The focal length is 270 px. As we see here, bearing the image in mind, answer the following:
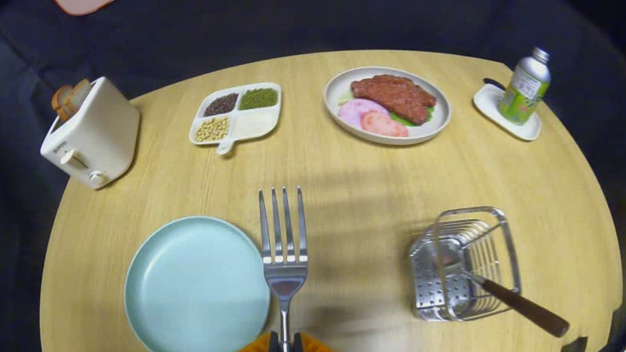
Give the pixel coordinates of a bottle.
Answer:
(526, 86)

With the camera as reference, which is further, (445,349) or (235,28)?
(235,28)

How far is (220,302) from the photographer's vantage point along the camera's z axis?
272 mm

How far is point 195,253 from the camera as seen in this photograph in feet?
1.032

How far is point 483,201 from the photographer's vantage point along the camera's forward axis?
0.310 m

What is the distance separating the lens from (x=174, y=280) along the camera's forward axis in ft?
0.963

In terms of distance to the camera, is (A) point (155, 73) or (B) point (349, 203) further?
(A) point (155, 73)

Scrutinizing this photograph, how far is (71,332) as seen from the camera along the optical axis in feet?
0.826

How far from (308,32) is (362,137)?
0.405 m

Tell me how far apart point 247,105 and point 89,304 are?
0.504m

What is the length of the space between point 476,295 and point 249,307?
26.5cm

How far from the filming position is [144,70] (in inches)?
25.64

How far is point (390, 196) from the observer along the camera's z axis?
1.101 feet

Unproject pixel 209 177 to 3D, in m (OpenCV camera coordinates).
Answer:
(-0.162, -0.001, 0.405)

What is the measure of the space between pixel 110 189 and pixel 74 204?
0.447 ft

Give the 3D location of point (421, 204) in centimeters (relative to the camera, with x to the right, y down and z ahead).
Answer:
(13.8, 3.6, 32.2)

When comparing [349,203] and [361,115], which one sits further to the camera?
[361,115]

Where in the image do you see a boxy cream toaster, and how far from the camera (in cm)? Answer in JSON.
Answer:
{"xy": [91, 134], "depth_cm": 33.8}

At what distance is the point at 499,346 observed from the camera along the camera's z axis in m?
0.193
